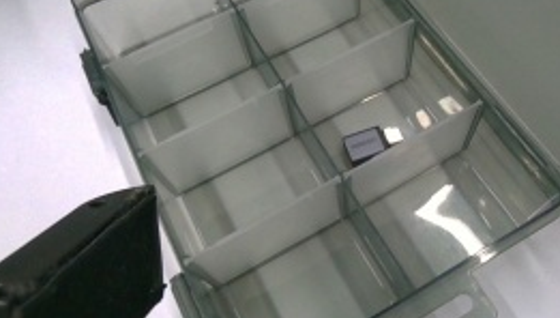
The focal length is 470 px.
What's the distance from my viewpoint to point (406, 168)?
around 19 cm
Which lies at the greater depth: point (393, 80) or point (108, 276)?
point (393, 80)
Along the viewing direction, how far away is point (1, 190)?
around 24 cm
